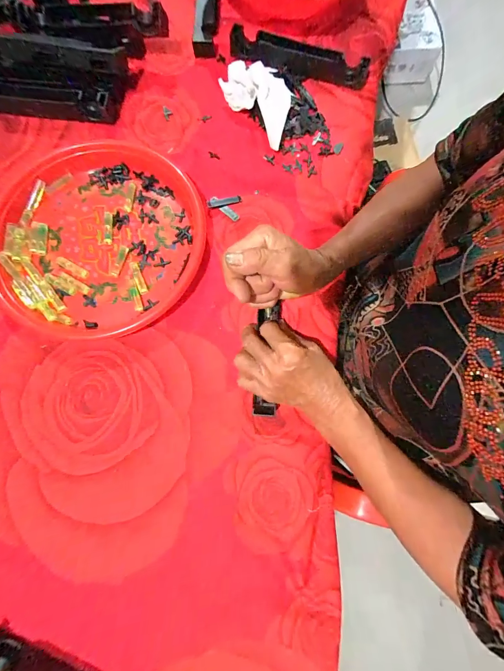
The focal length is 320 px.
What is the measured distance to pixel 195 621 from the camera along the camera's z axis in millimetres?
313

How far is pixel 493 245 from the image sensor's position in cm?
19.5

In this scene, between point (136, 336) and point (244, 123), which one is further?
point (244, 123)

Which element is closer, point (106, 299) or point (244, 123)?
point (106, 299)

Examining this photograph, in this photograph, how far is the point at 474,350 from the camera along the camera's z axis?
193mm

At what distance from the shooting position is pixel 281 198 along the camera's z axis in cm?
41.1

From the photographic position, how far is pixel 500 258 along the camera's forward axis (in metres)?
0.19

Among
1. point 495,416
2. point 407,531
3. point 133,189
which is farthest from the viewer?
point 133,189

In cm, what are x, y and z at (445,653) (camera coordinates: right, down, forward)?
(77.0, 126.5, 130.5)

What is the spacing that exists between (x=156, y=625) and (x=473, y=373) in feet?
1.17

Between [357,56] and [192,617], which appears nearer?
[192,617]

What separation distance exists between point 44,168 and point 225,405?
37.5cm

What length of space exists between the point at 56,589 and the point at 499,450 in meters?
0.40

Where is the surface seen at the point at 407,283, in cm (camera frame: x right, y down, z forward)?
(14.1, -4.8, 28.4)

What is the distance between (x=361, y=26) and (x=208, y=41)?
0.23 metres

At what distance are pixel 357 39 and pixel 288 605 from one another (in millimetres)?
728

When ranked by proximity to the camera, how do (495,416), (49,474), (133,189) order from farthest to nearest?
(133,189) → (49,474) → (495,416)

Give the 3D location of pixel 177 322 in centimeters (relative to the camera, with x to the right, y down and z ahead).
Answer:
(-8.8, -1.7, 37.7)

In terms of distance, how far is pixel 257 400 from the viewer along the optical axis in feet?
1.11

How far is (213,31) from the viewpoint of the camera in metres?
0.45

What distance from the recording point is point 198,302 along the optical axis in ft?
1.25

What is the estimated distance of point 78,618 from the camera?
315 millimetres

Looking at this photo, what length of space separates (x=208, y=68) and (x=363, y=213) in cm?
34.0
